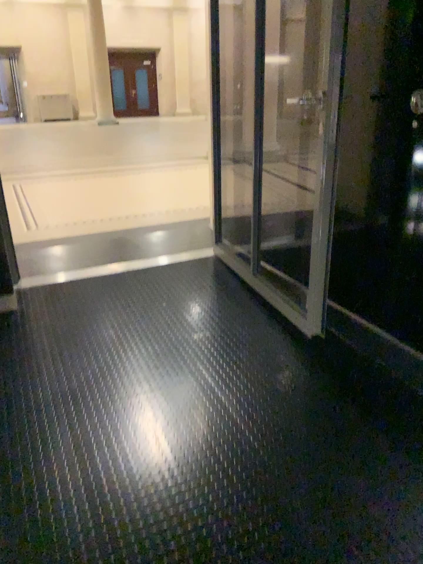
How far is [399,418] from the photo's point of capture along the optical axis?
1.80 meters

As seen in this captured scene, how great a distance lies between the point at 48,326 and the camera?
2463mm

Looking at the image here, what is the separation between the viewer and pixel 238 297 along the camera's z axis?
2754 mm

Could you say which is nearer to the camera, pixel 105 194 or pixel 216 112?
pixel 216 112

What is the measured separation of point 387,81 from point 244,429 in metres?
1.45

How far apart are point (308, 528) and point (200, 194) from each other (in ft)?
11.9

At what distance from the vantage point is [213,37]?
2.98 m

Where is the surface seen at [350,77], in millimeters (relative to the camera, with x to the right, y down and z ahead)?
(575, -817, 1927)

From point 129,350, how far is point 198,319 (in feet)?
1.45

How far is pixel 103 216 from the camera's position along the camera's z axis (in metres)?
4.27

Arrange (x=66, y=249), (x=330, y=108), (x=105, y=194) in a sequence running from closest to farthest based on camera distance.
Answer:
(x=330, y=108)
(x=66, y=249)
(x=105, y=194)

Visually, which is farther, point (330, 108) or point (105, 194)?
point (105, 194)

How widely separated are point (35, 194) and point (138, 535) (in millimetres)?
3797

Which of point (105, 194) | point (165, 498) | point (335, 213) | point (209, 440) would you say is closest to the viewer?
point (165, 498)

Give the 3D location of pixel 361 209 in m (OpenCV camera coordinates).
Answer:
(0.67, -0.30, 2.09)

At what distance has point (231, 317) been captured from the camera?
8.35 feet

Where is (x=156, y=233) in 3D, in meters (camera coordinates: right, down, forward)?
(-0.44, -0.34, 3.77)

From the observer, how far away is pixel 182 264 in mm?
3293

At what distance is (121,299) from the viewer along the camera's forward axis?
277 centimetres

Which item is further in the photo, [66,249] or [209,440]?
[66,249]

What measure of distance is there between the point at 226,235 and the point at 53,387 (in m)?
1.62

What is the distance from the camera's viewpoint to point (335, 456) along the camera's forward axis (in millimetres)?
1652

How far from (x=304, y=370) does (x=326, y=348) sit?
21cm
